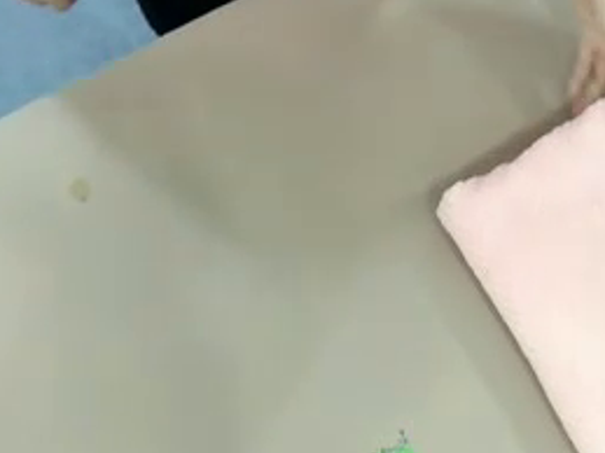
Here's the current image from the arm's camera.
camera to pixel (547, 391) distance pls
64.6 cm.
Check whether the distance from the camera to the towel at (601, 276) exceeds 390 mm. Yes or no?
Yes.
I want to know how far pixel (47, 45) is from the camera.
173.4 cm.
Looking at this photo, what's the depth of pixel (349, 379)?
67.5 cm.
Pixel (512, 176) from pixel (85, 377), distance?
38.2 cm.
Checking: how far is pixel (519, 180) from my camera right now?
66.7 cm.
